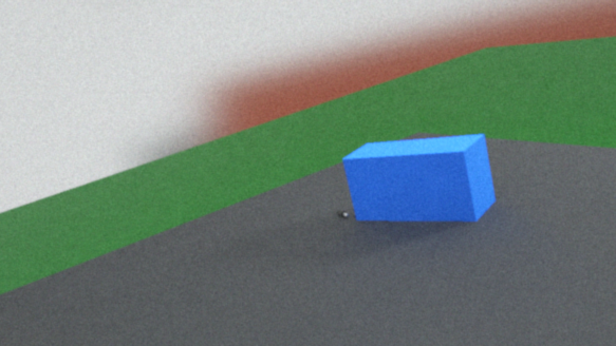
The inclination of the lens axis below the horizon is 14°.
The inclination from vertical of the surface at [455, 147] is 89°.
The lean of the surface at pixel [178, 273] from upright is 90°.
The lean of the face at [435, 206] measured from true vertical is 0°.
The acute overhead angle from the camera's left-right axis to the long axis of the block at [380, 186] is 35°.
